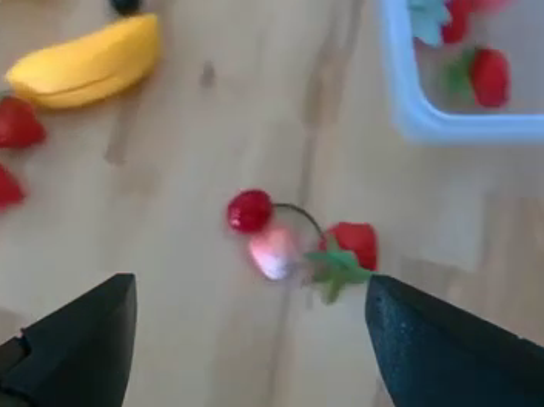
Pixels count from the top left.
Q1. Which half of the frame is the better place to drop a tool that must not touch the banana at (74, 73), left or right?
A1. right

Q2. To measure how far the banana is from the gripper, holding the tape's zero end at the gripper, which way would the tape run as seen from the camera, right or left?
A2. left

